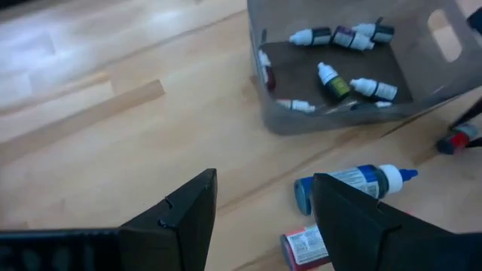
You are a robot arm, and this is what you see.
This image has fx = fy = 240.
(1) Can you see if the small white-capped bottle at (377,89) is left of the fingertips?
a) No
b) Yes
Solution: a) No
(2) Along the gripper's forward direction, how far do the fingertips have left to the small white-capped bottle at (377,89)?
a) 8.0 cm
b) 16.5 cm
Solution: b) 16.5 cm
